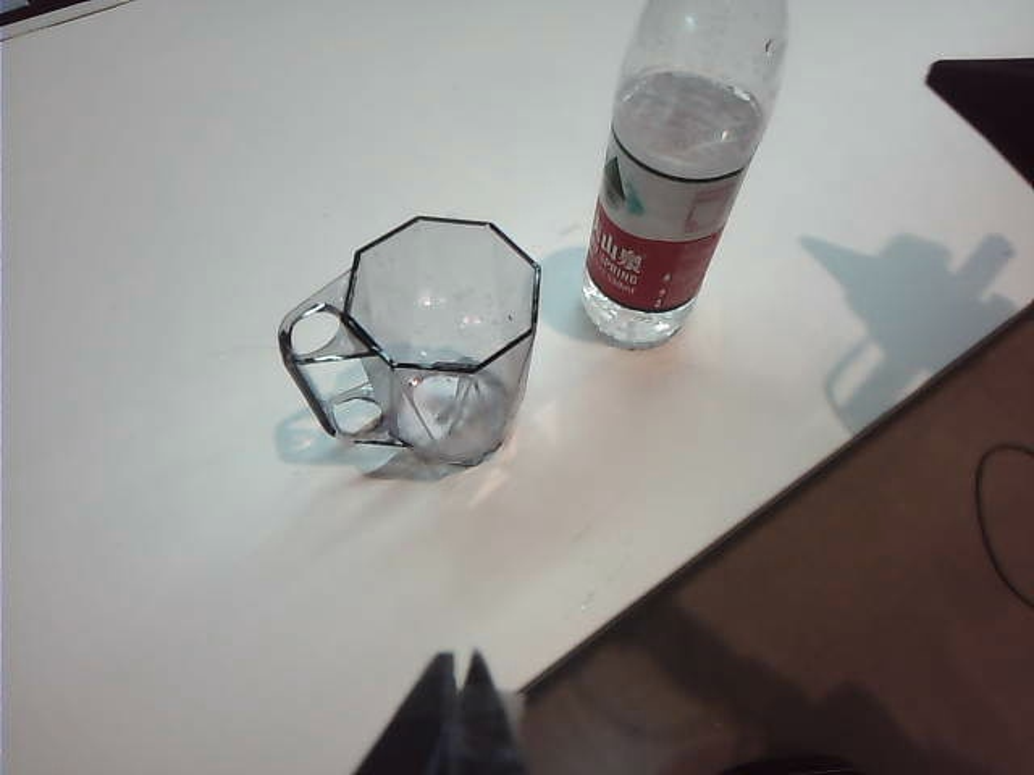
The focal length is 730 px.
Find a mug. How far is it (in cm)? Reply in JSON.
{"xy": [432, 310], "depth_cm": 35.2}
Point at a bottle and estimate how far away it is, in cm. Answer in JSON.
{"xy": [698, 84], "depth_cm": 28.4}
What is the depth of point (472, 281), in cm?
33.5
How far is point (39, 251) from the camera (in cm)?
42.5
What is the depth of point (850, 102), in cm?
53.4
